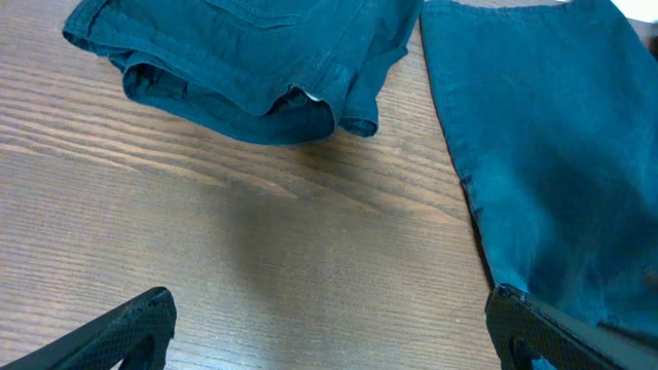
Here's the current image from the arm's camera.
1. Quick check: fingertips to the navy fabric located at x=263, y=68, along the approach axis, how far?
Along the gripper's pointing direction, the navy fabric located at x=263, y=68 lies ahead of the fingertips by 0.250 meters.
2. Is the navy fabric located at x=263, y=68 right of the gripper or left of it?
The side of the gripper that the navy fabric located at x=263, y=68 is on is the left.
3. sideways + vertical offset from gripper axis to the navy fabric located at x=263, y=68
To line the gripper up with the navy fabric located at x=263, y=68 in its own frame, it should move 0.062 meters to the left and 0.034 meters up.
